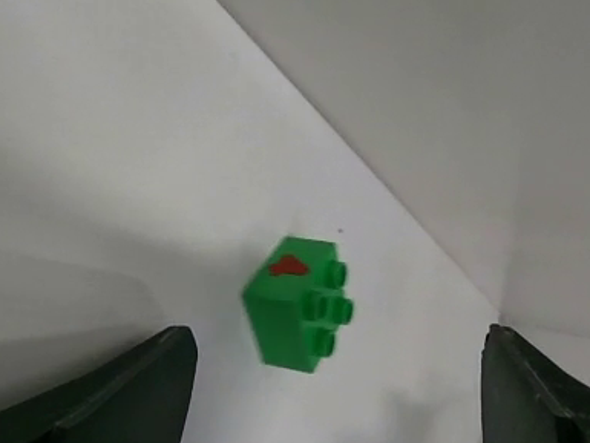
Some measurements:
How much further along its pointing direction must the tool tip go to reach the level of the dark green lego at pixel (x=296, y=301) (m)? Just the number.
0.027
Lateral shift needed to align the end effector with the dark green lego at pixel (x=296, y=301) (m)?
left: 0.007
